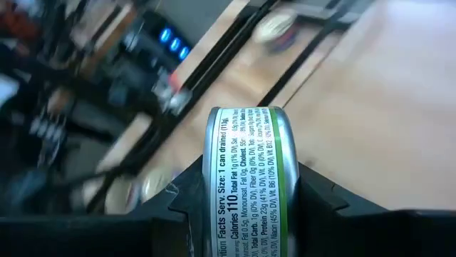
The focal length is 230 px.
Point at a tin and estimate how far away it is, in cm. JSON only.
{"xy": [251, 173], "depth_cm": 8.1}
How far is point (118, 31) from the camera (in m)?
1.345
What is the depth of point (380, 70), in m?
0.219
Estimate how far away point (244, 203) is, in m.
0.078
